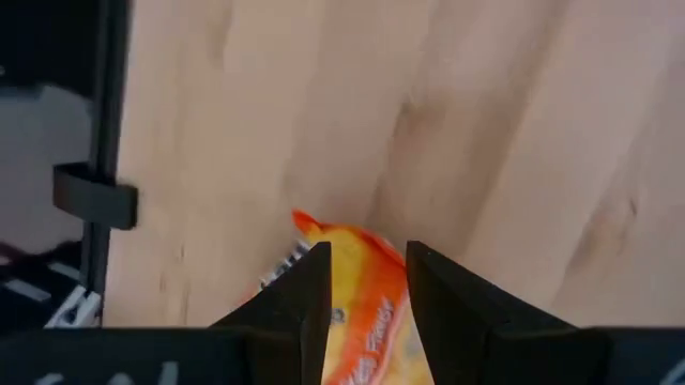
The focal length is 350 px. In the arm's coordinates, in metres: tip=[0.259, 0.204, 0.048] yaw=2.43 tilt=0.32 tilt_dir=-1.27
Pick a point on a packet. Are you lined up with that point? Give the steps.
Packet: pixel (364, 305)
Where the gripper would land: (396, 212)
Error right in the picture ≈ -0.005 m
Error up in the picture ≈ -0.026 m
Picture right, in the arm's axes = (cos(yaw), sin(yaw)) = (cos(2.43), sin(2.43)) = (-0.757, 0.653)
Picture up, in the arm's axes = (-sin(yaw), cos(yaw)) = (-0.653, -0.757)
Move = error right * picture right + error up * picture up = -0.005 * (-0.757, 0.653) + (-0.026) * (-0.653, -0.757) = (0.021, 0.016) m
New position = tip + move = (0.259, 0.204) + (0.021, 0.016) = (0.280, 0.220) m
Length of the move = sqrt(0.021^2 + 0.016^2) = 0.026 m
Lined up (within 0.02 m)? 0.026 >= 0.02, so no
